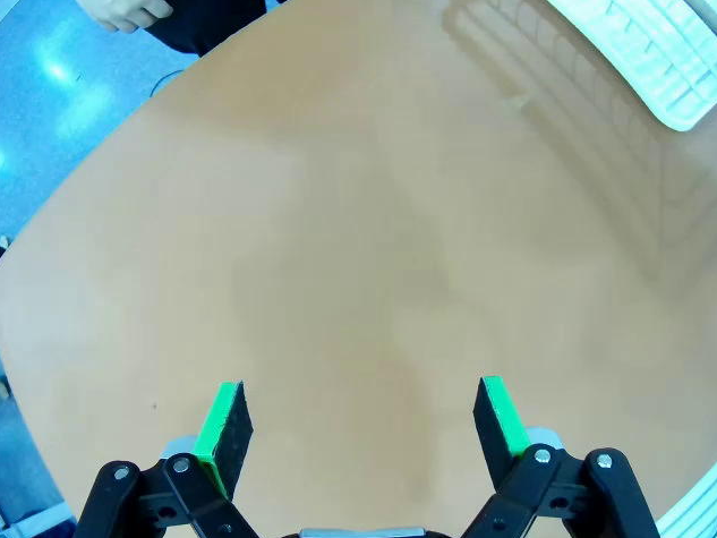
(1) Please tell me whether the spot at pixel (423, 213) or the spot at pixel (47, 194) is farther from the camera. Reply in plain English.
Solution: The spot at pixel (47, 194) is more distant.
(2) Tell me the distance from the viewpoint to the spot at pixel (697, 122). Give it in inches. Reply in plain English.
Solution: The camera is 11.0 inches from the spot at pixel (697, 122).
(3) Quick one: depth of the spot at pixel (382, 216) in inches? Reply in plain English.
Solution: That's 11.9 inches.
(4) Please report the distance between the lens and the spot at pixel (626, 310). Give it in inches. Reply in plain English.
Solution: Maybe 10.6 inches.
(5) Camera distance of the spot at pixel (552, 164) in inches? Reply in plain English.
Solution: 11.5 inches from the camera.
